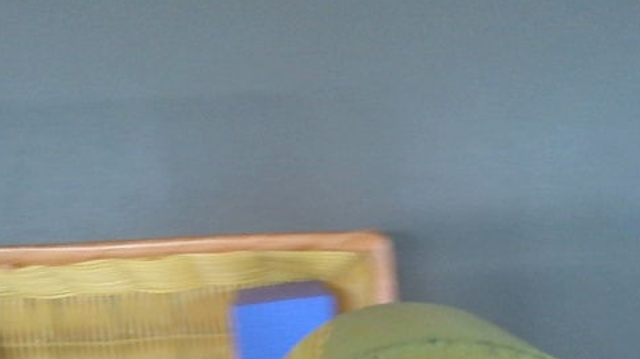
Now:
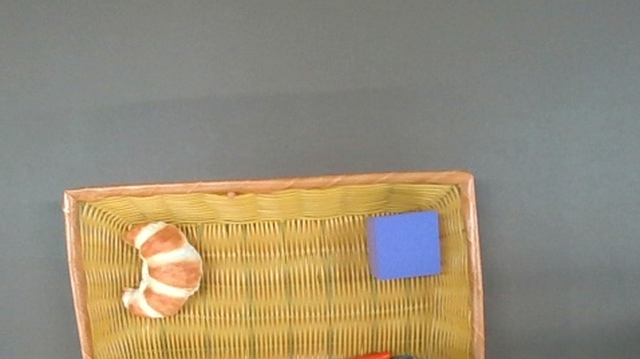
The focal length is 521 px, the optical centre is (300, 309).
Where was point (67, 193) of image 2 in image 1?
out of view
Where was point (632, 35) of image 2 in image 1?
[628, 20]
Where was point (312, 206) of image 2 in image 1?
[150, 277]
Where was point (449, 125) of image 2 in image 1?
[361, 149]
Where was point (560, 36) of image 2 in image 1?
[525, 19]
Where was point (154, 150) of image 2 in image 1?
out of view
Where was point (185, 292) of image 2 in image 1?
out of view
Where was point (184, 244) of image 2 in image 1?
out of view
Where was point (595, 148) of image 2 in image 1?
[572, 184]
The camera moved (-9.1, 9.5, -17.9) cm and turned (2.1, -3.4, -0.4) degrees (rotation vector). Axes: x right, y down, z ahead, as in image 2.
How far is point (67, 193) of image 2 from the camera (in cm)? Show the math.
Same point in image 1: out of view, so can't triangulate
Depth by eye ≈ 49.2 cm
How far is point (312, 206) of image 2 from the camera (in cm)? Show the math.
Same point in image 1: (150, 277)
Lens distortion: small
With the camera's turn undone = (150, 277) rotated by (-2.1, 3.4, 0.4) degrees = (183, 296)
Disparity in x = 183 - 312 = -129 px
Pixels from centre = 183 - 300 = -117 px
Depth = (focal length · move right - pixels from centre · move ahead) / disparity = (521 · (-9.1) - (-117) · (-17.9)) / (-129) = (-4741.1 - 2094.3) / (-129) = -6835.4 / (-129) = 53.0 cm
